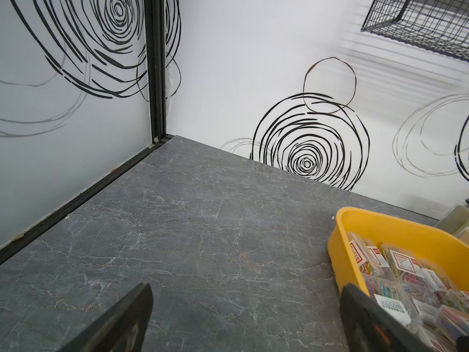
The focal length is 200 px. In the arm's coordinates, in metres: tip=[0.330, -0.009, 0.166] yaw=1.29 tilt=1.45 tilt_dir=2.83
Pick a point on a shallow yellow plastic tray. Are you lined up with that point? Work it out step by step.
Shallow yellow plastic tray: pixel (433, 245)
Where the gripper would land if lowered vertically: below the picture
Error right in the picture ≈ 0.370 m
Error up in the picture ≈ 0.179 m
Picture right, in the arm's axes = (cos(yaw), sin(yaw)) = (cos(1.29), sin(1.29)) = (0.277, 0.961)
Picture up, in the arm's axes = (-sin(yaw), cos(yaw)) = (-0.961, 0.277)
Move = error right × picture right + error up × picture up = 0.370 × (0.277, 0.961) + 0.179 × (-0.961, 0.277) = (-0.070, 0.405) m
Goal = tip + move = (0.330, -0.009) + (-0.070, 0.405) = (0.260, 0.396) m
Length of the move = √((-0.070)² + 0.405²) = 0.411 m
Lined up (within 0.02 m)? 0.411 ≥ 0.02, so no
